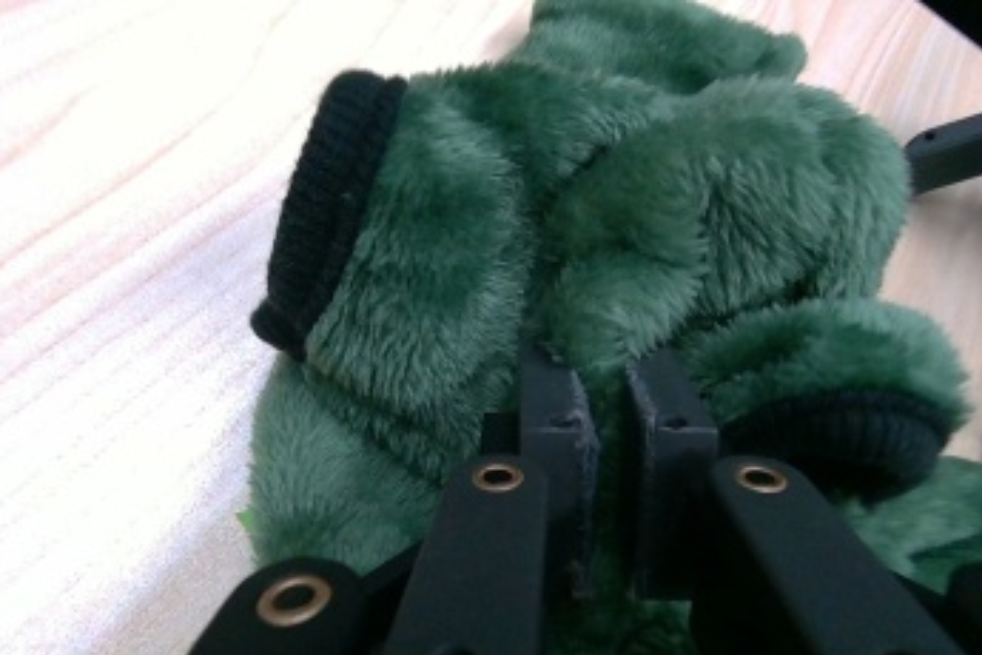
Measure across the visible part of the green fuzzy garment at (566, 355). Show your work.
True size ≈ 10.1 cm
Opposite edges: (255, 450), (887, 259)
Size in pixels = √((887 − 255)² + (450 − 259)²) = 660 px
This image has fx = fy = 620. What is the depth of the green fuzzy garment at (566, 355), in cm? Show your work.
Depth = focal length × true size ÷ size in pixels = 620 × 10.1 ÷ 660 = 9.5 cm
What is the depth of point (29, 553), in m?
0.097
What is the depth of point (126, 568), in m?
0.100
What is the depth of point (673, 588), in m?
0.082
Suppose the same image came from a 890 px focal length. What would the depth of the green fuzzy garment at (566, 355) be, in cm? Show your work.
Depth = focal length × true size ÷ size in pixels = 890 × 10.1 ÷ 660 = 13.6 cm
